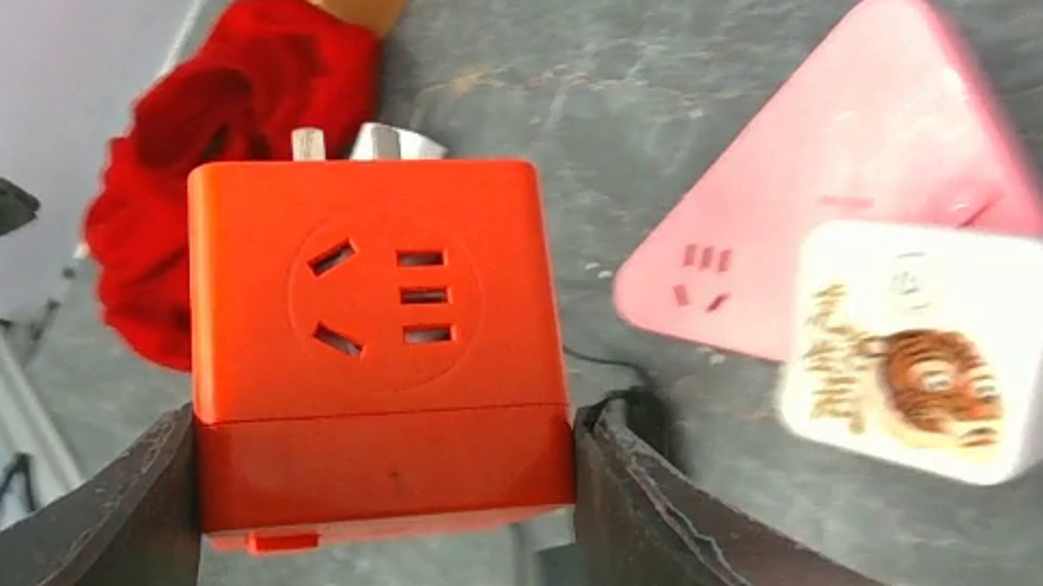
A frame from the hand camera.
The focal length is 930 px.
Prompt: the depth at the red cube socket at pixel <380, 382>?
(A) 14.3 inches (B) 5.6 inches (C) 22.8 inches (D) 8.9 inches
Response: B

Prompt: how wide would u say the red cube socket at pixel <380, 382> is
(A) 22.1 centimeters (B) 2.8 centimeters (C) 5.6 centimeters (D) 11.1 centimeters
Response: C

